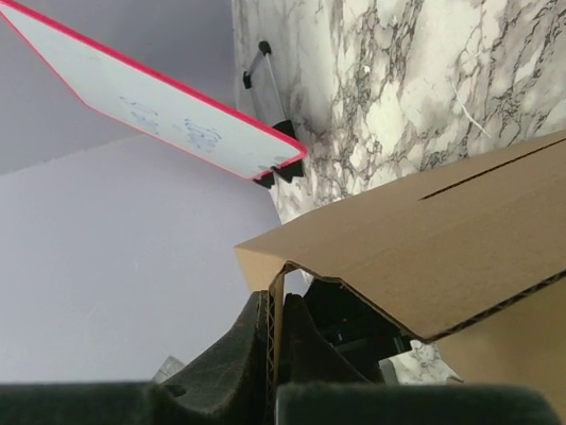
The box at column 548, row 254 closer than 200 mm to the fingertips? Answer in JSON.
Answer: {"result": true}
